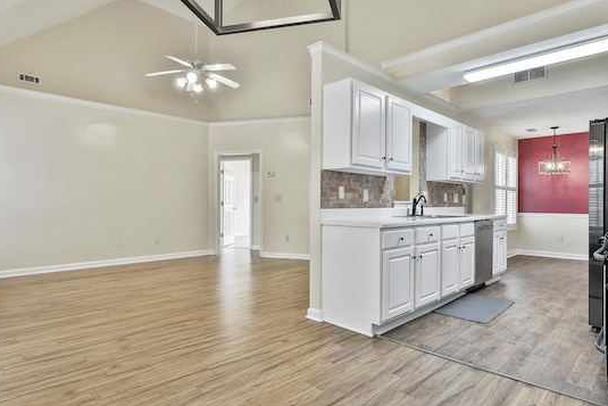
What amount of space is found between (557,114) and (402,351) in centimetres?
536

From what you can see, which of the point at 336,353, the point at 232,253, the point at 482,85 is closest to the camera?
the point at 336,353

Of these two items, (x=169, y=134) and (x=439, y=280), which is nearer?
(x=439, y=280)

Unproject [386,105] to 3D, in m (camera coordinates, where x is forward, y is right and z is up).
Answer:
(3.50, 0.83, 0.99)

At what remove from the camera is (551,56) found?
343 cm

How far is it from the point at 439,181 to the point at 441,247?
1.78 metres

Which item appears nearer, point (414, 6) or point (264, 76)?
point (414, 6)

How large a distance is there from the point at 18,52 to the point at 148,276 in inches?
143

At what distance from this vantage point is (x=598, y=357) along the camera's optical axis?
2533 millimetres

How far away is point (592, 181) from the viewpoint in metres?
3.09

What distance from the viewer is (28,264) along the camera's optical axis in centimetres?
510

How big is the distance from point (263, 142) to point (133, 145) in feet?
7.96

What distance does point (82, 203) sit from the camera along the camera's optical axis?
560cm

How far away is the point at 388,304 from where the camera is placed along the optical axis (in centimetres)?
287

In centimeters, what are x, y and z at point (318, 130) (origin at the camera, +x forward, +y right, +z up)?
(333, 14, 70)

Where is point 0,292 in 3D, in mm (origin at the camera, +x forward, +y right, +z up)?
(4092, -3671, -1086)

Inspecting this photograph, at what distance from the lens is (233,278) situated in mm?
5099

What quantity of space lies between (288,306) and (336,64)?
2.55 meters

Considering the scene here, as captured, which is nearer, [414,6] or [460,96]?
[414,6]

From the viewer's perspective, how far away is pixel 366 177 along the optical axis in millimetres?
3797

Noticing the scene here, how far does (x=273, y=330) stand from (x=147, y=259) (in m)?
4.30

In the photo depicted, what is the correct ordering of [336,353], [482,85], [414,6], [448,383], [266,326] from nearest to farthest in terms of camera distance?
1. [448,383]
2. [336,353]
3. [266,326]
4. [414,6]
5. [482,85]

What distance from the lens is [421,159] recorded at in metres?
4.79
